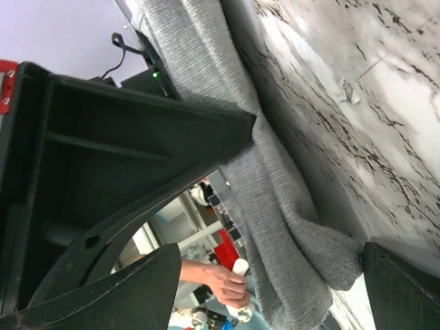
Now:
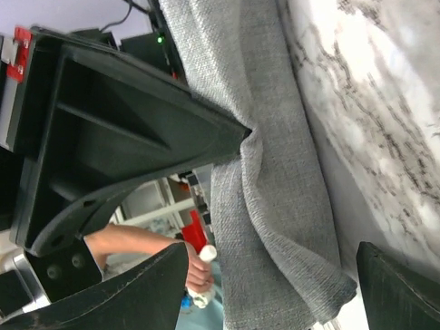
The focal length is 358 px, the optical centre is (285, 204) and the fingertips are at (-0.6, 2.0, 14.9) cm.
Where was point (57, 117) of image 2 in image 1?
[47, 151]
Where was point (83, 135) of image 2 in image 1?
[77, 169]
